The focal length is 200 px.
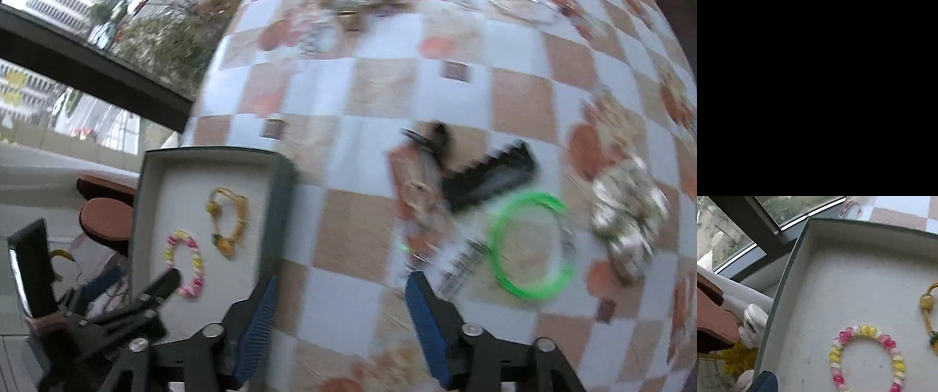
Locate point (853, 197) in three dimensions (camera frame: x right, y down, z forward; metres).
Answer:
(0.041, -0.126, 0.240)

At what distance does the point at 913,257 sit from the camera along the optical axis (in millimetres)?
180

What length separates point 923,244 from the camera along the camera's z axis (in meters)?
0.16

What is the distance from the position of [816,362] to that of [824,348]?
16mm

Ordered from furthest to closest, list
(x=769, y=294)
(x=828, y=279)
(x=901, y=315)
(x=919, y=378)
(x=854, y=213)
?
(x=769, y=294) → (x=854, y=213) → (x=828, y=279) → (x=901, y=315) → (x=919, y=378)

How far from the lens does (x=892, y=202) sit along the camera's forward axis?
0.706 ft

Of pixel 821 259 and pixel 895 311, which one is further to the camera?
pixel 821 259

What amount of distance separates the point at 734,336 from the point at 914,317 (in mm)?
397

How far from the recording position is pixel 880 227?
0.17m

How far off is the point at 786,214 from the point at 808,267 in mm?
1348

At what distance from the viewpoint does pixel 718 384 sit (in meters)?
0.73

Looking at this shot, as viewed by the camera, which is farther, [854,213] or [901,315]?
[854,213]

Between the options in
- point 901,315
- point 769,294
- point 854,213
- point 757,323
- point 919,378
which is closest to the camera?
point 919,378

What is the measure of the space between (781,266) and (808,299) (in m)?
0.67

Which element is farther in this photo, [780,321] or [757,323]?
[757,323]

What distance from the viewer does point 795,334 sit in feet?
0.64

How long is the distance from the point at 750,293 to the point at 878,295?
620 millimetres

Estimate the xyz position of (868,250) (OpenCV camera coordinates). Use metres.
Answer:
(0.050, -0.044, 0.197)

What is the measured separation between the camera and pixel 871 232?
177 mm

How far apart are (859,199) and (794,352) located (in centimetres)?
19.4

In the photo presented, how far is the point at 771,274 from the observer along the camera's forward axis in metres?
0.87

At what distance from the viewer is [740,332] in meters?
0.64

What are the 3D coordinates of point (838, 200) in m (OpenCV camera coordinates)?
(0.069, -0.379, 0.753)
